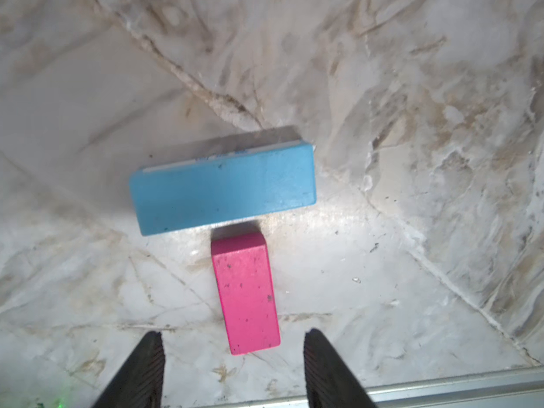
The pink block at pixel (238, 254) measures 2.8 cm across.
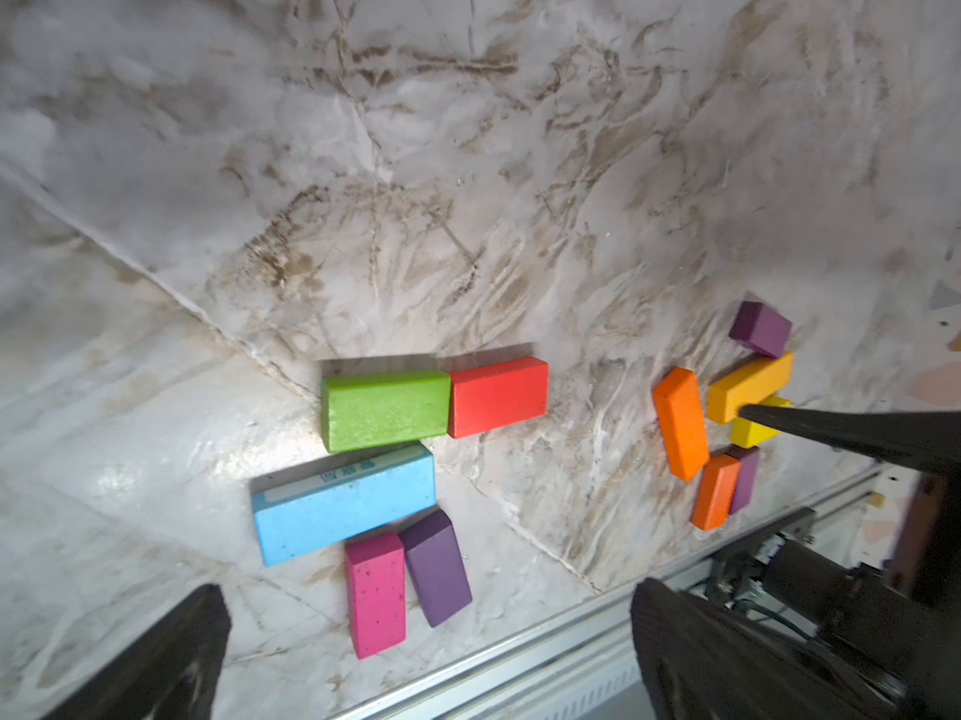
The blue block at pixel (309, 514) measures 3.2 cm across.
